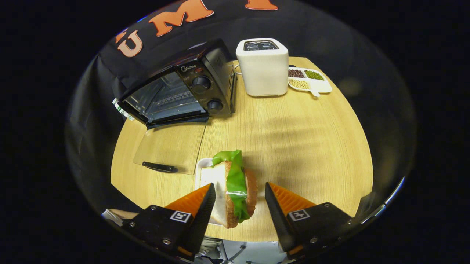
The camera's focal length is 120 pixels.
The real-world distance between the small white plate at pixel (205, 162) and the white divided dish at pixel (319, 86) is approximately 40.9 cm.
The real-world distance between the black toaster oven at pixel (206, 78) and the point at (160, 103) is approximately 28.3 cm.
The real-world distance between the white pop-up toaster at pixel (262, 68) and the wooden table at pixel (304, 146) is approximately 22.4 cm.
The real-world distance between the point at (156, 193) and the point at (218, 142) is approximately 27.0 cm.
